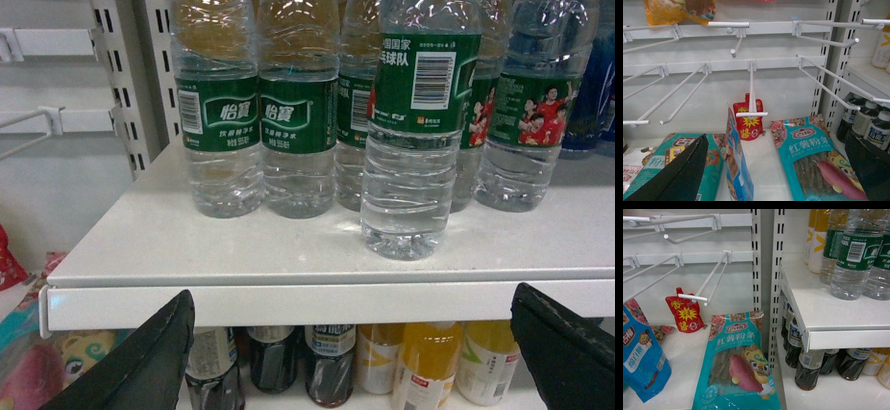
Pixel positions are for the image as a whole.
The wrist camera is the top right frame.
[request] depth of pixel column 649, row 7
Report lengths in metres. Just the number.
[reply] 0.383
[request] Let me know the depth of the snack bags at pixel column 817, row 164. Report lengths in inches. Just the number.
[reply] 17.5
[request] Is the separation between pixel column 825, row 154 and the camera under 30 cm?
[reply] No
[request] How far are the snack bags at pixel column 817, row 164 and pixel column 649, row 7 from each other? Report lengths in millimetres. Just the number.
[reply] 561
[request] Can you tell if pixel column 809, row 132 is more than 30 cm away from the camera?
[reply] Yes
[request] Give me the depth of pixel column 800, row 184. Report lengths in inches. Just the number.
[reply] 16.4
